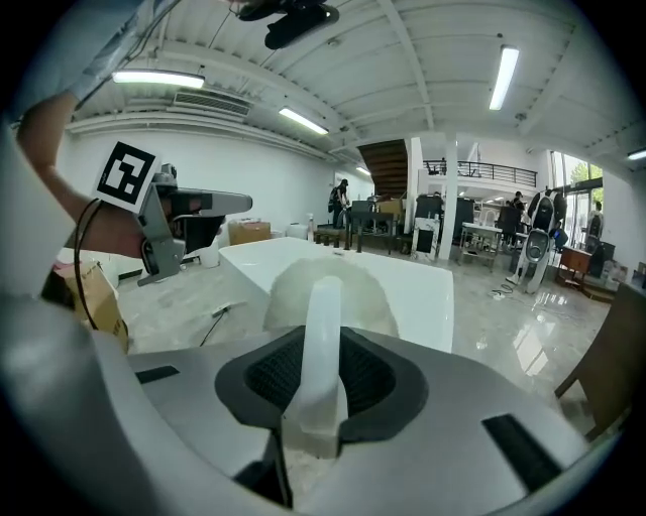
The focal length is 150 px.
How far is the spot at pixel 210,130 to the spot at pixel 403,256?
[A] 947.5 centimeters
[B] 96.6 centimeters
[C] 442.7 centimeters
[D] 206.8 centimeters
[C] 442.7 centimeters
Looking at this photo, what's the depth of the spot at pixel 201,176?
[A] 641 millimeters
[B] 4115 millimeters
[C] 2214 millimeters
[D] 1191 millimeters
[C] 2214 millimeters
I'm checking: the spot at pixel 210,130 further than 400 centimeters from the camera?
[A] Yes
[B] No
[B] No
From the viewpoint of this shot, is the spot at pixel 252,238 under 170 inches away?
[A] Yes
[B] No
[A] Yes
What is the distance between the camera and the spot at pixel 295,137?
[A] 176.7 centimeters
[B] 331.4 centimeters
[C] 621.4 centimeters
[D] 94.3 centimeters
[B] 331.4 centimeters
